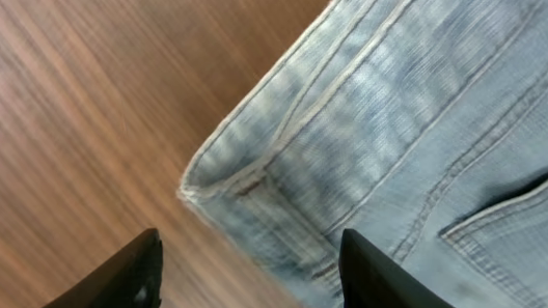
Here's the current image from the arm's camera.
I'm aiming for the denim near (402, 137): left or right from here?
Right
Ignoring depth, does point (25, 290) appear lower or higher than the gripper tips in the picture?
Lower
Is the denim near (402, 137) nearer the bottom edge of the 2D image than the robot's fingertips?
No
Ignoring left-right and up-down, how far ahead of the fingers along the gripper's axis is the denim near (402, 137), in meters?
Around 0.062 meters
